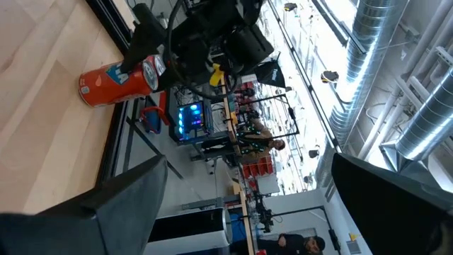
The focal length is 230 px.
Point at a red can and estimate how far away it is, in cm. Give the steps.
Pixel: (109, 87)
Endpoints: (79, 91), (156, 73)
Size in pixels = sqrt((156 - 79)**2 + (91 - 73)**2) = 79 px
Real size ~ 13.4 cm
Depth = focal length * real size / size in pixels = 230 * 13.4 / 79 = 39.0 cm
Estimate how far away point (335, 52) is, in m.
3.733
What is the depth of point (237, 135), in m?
3.272
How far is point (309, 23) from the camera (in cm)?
425.6
